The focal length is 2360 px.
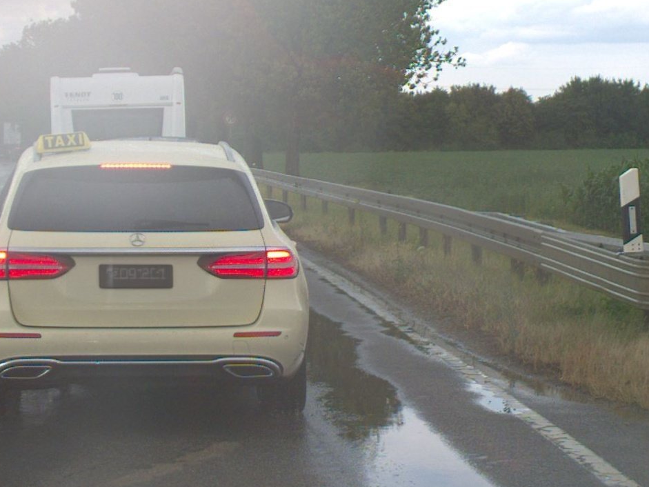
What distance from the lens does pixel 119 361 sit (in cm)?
1143

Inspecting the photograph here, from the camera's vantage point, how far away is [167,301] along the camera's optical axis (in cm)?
1154

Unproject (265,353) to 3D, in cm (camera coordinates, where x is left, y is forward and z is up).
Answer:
(29, 1152, -53)

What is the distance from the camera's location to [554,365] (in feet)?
49.2

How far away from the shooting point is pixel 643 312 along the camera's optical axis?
17.3 meters

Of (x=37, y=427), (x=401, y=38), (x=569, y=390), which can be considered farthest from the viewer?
(x=401, y=38)

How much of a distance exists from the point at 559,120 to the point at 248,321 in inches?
181

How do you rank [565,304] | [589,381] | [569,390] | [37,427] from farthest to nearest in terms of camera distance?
[565,304] > [569,390] > [589,381] > [37,427]

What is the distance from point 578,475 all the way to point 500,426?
1770 mm

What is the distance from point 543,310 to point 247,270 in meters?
6.41

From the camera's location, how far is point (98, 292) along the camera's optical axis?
36.9ft

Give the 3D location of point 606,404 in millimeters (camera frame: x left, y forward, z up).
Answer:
(-1628, 13767, -923)

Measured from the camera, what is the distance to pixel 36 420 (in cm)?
1149

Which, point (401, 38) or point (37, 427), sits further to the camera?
point (401, 38)

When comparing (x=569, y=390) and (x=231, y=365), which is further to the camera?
(x=569, y=390)

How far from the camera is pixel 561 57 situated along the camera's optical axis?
51.6 ft

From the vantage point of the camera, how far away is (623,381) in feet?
44.9

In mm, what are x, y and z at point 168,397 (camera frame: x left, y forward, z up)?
(774, 11749, -761)

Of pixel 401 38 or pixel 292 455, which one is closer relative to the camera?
pixel 292 455

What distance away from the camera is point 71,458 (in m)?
11.5

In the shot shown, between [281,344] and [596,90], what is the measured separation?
4.93 metres

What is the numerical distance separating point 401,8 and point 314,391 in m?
68.0

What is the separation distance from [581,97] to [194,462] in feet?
17.8
